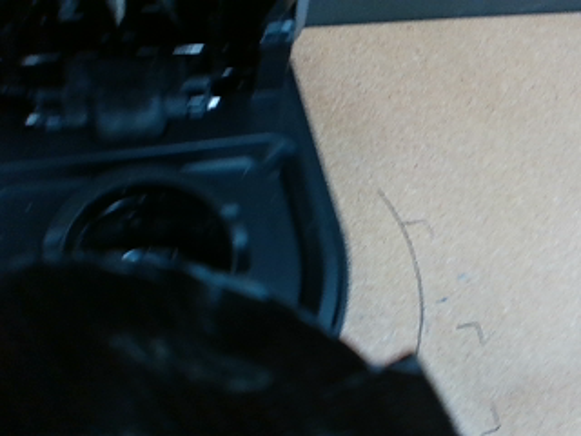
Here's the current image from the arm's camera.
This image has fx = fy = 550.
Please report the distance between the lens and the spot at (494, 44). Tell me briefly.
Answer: The spot at (494, 44) appears at a camera distance of 62.8 cm.
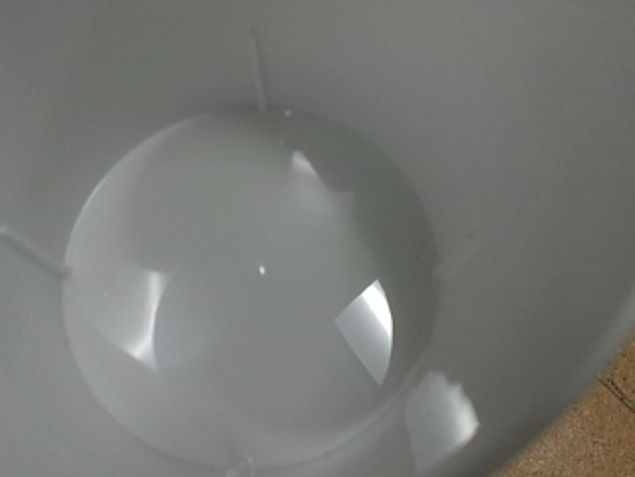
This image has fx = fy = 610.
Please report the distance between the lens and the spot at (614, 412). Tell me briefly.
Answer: The spot at (614, 412) appears at a camera distance of 35.8 cm.
